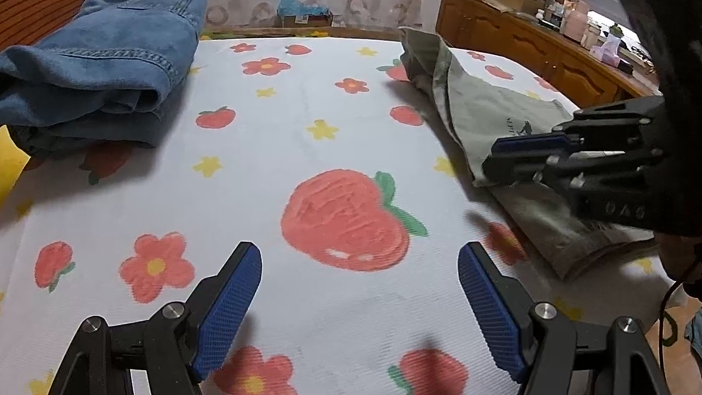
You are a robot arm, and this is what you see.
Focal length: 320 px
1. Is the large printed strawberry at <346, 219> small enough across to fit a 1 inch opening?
Nope
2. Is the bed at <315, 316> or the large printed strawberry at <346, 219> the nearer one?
From the camera's viewpoint, the closer of the bed at <315, 316> and the large printed strawberry at <346, 219> is the bed.
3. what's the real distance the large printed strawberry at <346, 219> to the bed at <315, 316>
The vector from the large printed strawberry at <346, 219> to the bed at <315, 316> has a length of 0.063 meters.
